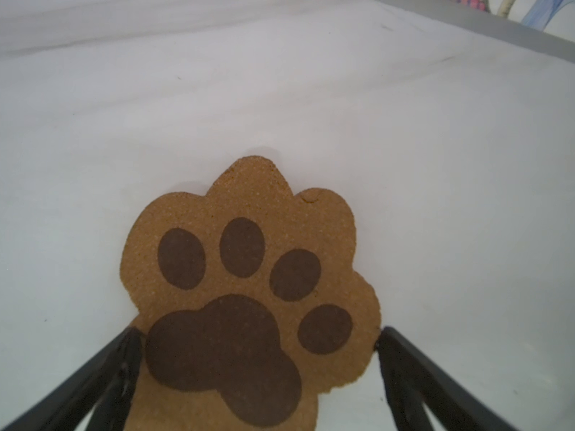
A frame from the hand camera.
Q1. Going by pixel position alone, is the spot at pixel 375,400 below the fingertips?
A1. Yes.

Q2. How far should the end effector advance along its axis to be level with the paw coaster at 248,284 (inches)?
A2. 0.4 inches along the approach axis.

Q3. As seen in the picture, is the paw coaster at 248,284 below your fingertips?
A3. No.

